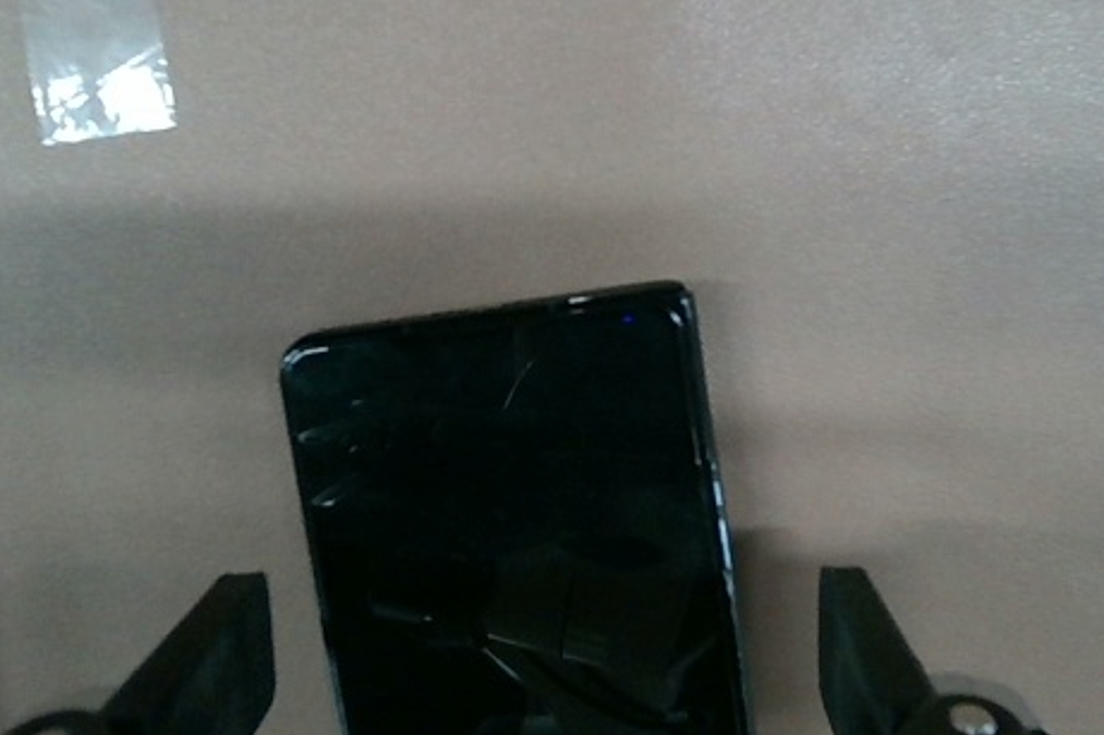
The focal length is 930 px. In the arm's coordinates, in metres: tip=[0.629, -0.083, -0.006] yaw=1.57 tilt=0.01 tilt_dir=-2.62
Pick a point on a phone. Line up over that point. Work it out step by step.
Phone: pixel (518, 542)
Going straight down, the gripper lands at: (550, 588)
Gap right in the picture ~ -0.004 m
Gap up in the picture ~ 0.015 m
Picture right, in the arm's axes = (cos(yaw), sin(yaw)) = (cos(1.57), sin(1.57)) = (0.001, 1.000)
Picture up, in the arm's axes = (-sin(yaw), cos(yaw)) = (-1.000, 0.001)
Move = gap right * picture right + gap up * picture up = -0.004 * (0.001, 1.000) + 0.015 * (-1.000, 0.001) = (-0.015, -0.004) m
Target = tip + move = (0.629, -0.083) + (-0.015, -0.004) = (0.614, -0.087) m
Length of the move = sqrt((-0.015)**2 + (-0.004)**2) = 0.016 m
Lined up to begin with (within 0.02 m)? 0.016 < 0.02, so yes
